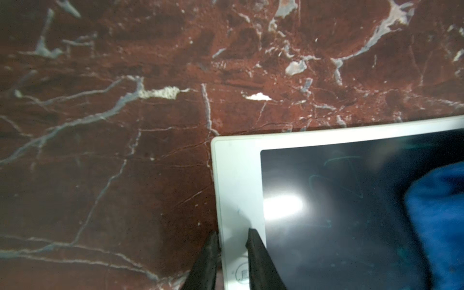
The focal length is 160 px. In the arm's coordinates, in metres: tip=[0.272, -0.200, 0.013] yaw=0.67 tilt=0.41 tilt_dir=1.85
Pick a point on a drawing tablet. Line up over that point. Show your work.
Drawing tablet: pixel (316, 187)
Going straight down, the gripper lands at: (231, 235)
Offset right in the picture ≈ 0.053 m
Offset up in the picture ≈ 0.024 m
Picture right, in the arm's axes = (cos(yaw), sin(yaw)) = (cos(0.67), sin(0.67)) = (0.784, 0.621)
Picture up, in the arm's axes = (-sin(yaw), cos(yaw)) = (-0.621, 0.784)
Move = offset right * picture right + offset up * picture up = 0.053 * (0.784, 0.621) + 0.024 * (-0.621, 0.784) = (0.027, 0.052) m
Goal = tip + move = (0.272, -0.200) + (0.027, 0.052) = (0.299, -0.148) m
Length of the move = sqrt(0.027^2 + 0.052^2) = 0.059 m
Already lined up (within 0.02 m)? 0.059 >= 0.02, so no
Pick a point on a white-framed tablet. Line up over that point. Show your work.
White-framed tablet: pixel (239, 152)
Going straight down, the gripper lands at: (231, 235)
Offset right in the picture ≈ 0.005 m
Offset up in the picture ≈ 0.046 m
Picture right, in the arm's axes = (cos(yaw), sin(yaw)) = (cos(0.67), sin(0.67)) = (0.784, 0.621)
Picture up, in the arm's axes = (-sin(yaw), cos(yaw)) = (-0.621, 0.784)
Move = offset right * picture right + offset up * picture up = 0.005 * (0.784, 0.621) + 0.046 * (-0.621, 0.784) = (-0.025, 0.039) m
Goal = tip + move = (0.272, -0.200) + (-0.025, 0.039) = (0.247, -0.161) m
Length of the move = sqrt((-0.025)^2 + 0.039^2) = 0.046 m
Already lined up (within 0.02 m)? 0.046 >= 0.02, so no
